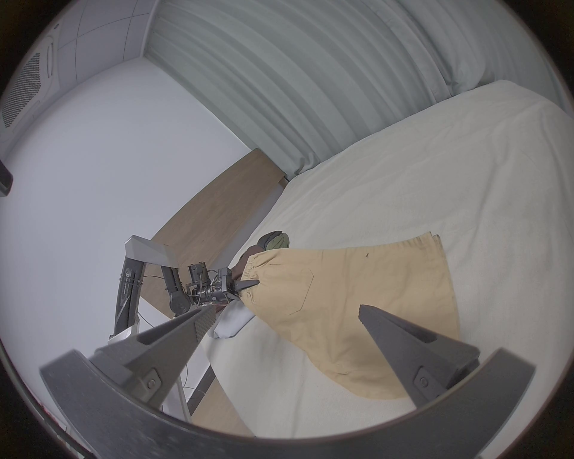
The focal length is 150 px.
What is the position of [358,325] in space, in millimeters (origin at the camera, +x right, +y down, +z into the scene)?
(112, 147, 203)

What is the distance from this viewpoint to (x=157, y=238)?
30.70 inches

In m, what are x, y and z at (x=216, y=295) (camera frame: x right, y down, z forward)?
(-0.188, 0.177, 0.378)

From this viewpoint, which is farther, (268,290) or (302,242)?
(302,242)

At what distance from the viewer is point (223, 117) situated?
1.21m

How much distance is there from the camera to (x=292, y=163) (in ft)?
4.44

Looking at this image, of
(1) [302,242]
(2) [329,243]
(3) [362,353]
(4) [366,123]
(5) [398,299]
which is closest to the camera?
(3) [362,353]

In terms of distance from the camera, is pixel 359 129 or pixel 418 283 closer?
pixel 418 283

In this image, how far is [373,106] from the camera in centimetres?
76.5

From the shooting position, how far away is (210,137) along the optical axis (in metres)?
1.17

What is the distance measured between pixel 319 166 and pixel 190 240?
1.09m

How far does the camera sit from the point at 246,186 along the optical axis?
1237 mm

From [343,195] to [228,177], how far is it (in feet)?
3.08

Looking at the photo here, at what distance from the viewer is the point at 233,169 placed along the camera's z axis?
1197 millimetres

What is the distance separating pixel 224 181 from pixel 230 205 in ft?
0.67

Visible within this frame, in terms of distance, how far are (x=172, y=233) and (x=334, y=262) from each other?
3.169 ft

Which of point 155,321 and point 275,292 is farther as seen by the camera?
point 155,321

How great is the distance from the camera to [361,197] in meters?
0.49

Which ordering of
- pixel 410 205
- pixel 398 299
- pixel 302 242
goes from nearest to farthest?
1. pixel 398 299
2. pixel 410 205
3. pixel 302 242

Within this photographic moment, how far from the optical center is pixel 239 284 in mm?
408

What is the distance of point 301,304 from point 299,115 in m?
1.28

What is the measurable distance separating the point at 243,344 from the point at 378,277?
1.302 ft

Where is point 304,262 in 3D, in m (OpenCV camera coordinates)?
(0.047, 0.082, 0.384)
